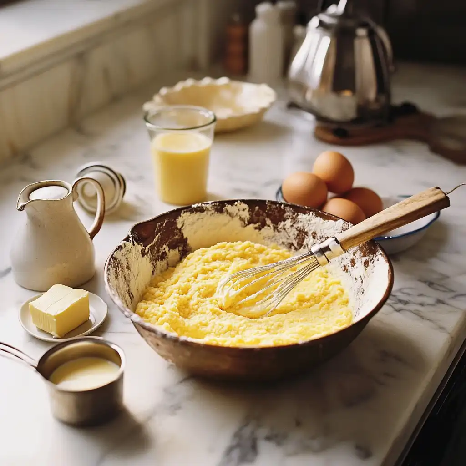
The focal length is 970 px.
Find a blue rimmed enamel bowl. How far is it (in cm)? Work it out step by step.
Pixel: (400, 233)
Opposite edges: (276, 200), (425, 233)
Size in the image = √((425 - 276)² + (233 - 200)²) = 153 px
Actual size ≈ 17.0 cm
Depth = focal length · actual size / size in the image = 970 · 17.0 / 153 = 107.8 cm
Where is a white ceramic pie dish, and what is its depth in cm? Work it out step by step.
Pixel: (219, 100)
Opposite edges: (145, 102), (271, 104)
Size in the image = √((271 - 145)² + (104 - 102)²) = 126 px
Actual size ≈ 19.0 cm
Depth = focal length · actual size / size in the image = 970 · 19.0 / 126 = 146.3 cm
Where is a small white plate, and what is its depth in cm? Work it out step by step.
Pixel: (78, 331)
Opposite edges: (22, 325), (105, 316)
Size in the image = √((105 - 22)² + (325 - 316)²) = 83 px
Actual size ≈ 8.5 cm
Depth = focal length · actual size / size in the image = 970 · 8.5 / 83 = 99.3 cm
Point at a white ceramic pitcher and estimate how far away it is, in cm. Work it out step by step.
Pixel: (54, 236)
Opposite edges: (44, 290), (64, 181)
Size in the image = √((64 - 44)² + (290 - 181)²) = 111 px
Actual size ≈ 11.5 cm
Depth = focal length · actual size / size in the image = 970 · 11.5 / 111 = 100.5 cm
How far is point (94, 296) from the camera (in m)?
1.016
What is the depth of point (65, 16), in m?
1.395
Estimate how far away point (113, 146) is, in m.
1.364
